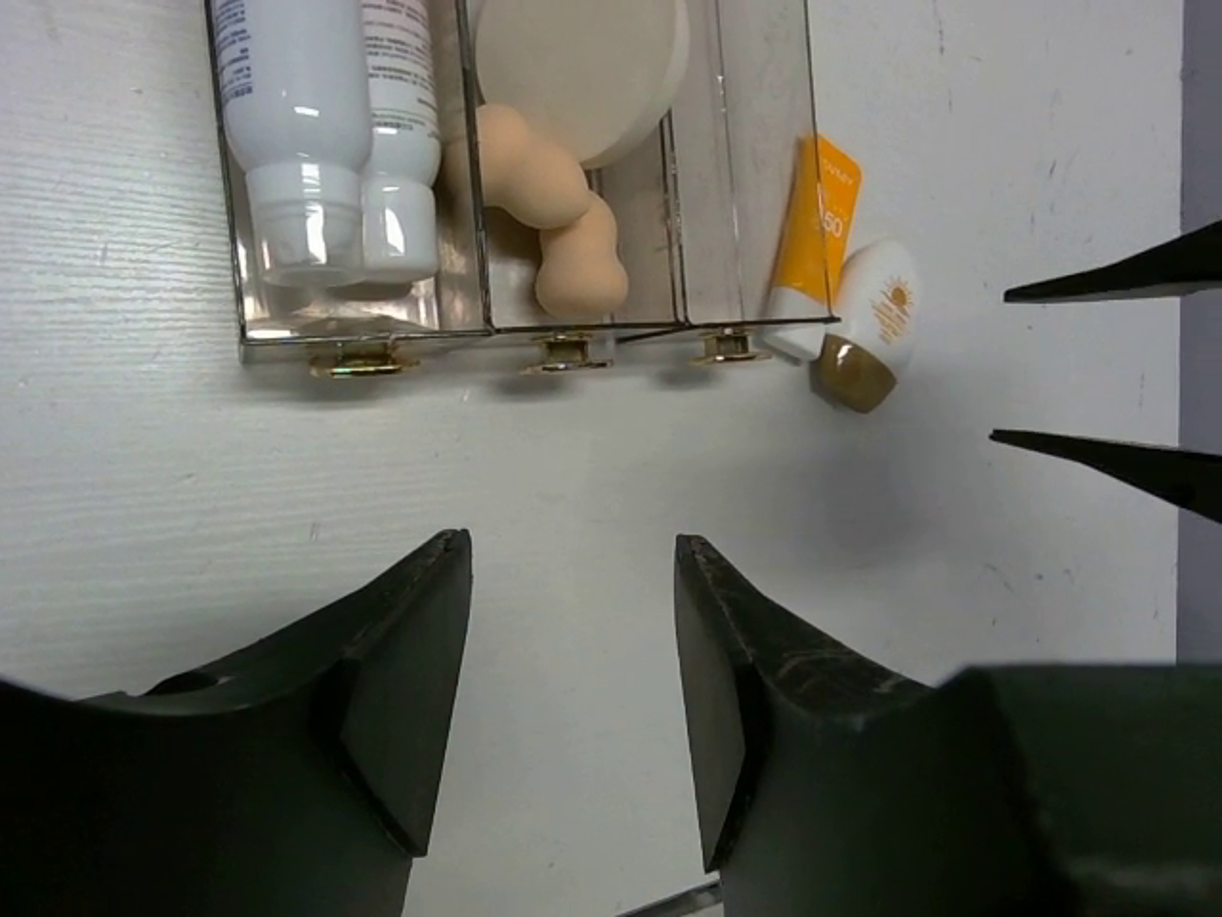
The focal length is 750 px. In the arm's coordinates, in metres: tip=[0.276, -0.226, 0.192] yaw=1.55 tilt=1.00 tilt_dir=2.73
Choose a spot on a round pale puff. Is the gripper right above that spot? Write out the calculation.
Round pale puff: at (583, 67)
Going straight down, the gripper lands at: (367, 510)
Offset right in the image: about 0.067 m
Offset up in the image: about 0.170 m
Image right, in the arm's axes = (cos(yaw), sin(yaw)) = (cos(1.55), sin(1.55)) = (0.021, 1.000)
Image up, in the arm's axes = (-sin(yaw), cos(yaw)) = (-1.000, 0.021)
Move = offset right * image right + offset up * image up = 0.067 * (0.021, 1.000) + 0.170 * (-1.000, 0.021) = (-0.169, 0.071) m
Target = tip + move = (0.276, -0.226) + (-0.169, 0.071) = (0.107, -0.155) m
Length of the move = sqrt((-0.169)^2 + 0.071^2) = 0.183 m
Lined up (within 0.02 m)? 0.183 >= 0.02, so no
